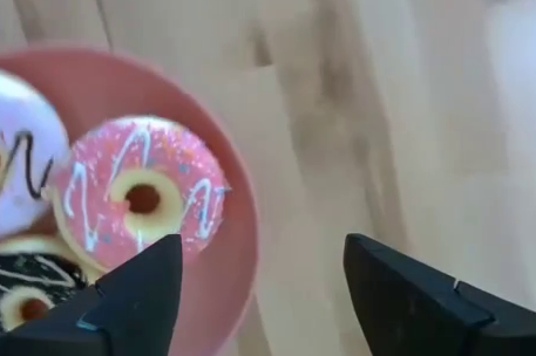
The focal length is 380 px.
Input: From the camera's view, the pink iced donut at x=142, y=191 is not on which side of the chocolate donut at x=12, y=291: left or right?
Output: left
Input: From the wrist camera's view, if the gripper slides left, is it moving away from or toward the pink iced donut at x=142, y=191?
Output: toward
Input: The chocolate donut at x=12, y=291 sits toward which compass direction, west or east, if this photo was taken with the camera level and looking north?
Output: west
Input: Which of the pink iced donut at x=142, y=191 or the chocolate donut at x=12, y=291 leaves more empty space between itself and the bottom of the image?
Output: the pink iced donut
